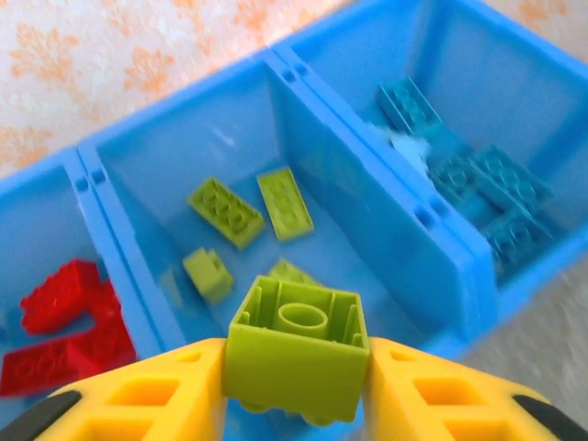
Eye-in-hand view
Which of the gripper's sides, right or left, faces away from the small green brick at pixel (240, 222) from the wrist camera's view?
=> right
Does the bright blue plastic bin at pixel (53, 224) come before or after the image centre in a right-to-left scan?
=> after
